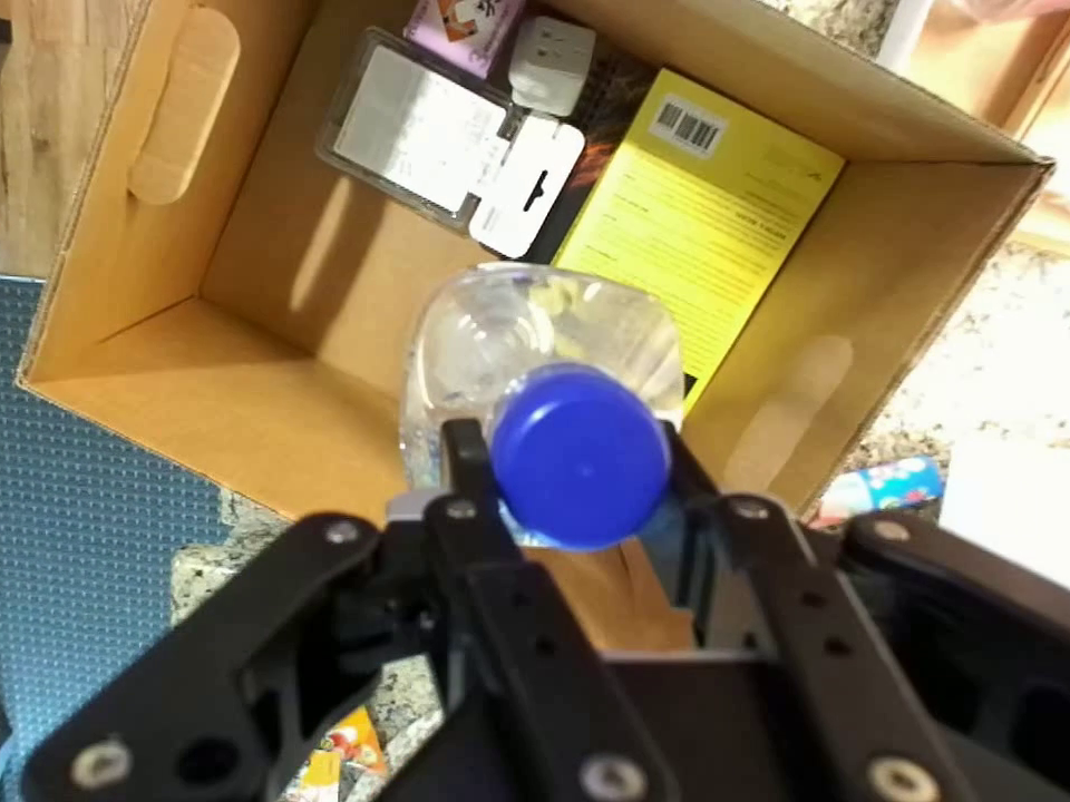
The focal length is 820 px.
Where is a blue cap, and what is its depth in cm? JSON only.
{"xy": [576, 441], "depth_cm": 14.1}
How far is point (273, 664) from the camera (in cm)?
9.7
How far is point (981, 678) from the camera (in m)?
0.108
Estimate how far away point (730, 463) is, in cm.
49.4
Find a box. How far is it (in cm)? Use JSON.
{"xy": [245, 280], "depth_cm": 64.6}
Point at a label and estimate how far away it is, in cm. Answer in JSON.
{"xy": [418, 131], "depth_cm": 58.7}
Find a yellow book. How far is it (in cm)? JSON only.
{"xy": [710, 191], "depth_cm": 55.6}
